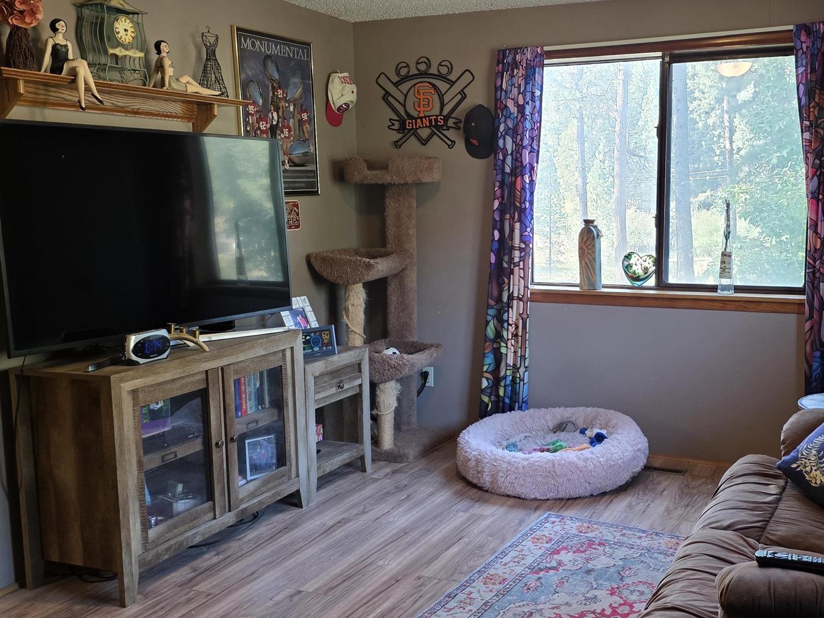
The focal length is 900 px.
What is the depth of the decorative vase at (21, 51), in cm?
307.6
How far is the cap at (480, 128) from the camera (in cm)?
482.2
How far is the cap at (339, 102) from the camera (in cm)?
492.1
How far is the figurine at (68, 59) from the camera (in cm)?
315.8
